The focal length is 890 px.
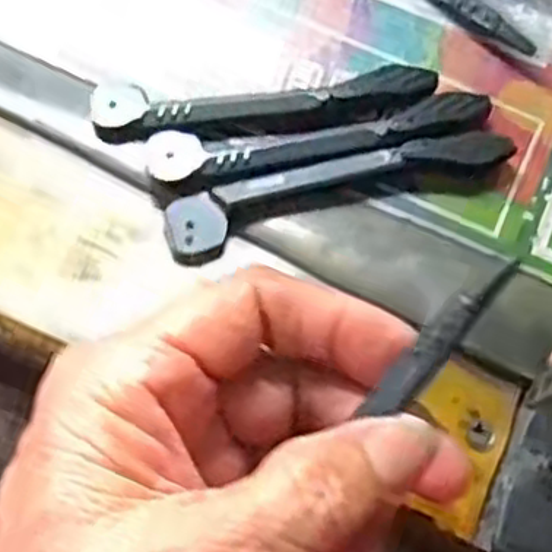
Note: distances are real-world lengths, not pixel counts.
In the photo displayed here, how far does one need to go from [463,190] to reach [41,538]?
0.164 meters

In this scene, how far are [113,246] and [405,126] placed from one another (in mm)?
94

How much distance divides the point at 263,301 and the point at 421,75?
0.392 ft

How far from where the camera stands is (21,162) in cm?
26.6

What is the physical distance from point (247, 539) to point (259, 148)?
133 mm

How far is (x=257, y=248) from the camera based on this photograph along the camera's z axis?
0.261 metres

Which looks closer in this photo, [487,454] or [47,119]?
[487,454]

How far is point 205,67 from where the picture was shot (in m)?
0.281

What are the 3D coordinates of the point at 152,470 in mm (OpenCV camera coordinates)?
(-24, 38, 173)

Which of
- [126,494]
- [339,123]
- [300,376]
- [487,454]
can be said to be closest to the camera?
[126,494]

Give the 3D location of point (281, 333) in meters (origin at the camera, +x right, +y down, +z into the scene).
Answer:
(0.001, 0.013, 0.195)

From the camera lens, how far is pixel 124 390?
0.175m

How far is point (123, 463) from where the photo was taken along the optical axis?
6.74 inches

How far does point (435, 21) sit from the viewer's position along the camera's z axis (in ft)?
0.977

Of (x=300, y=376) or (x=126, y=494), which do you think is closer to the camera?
(x=126, y=494)

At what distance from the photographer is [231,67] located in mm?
283

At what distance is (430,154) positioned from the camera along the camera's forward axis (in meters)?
0.266

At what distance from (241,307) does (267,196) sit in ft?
0.248

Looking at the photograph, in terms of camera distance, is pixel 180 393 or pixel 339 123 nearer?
pixel 180 393

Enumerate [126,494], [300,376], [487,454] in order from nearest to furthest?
1. [126,494]
2. [300,376]
3. [487,454]

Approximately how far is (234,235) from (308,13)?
0.087m

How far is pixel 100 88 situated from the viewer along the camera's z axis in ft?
0.891

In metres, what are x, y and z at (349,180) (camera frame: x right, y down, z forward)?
(0.022, -0.028, 0.264)
